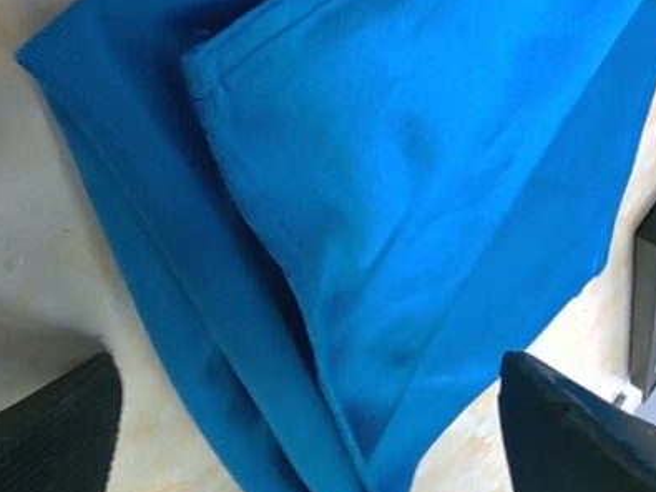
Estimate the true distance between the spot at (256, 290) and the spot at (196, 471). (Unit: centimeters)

7.4

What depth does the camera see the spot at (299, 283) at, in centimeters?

15.7

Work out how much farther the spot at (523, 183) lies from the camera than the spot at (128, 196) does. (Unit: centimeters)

11.7

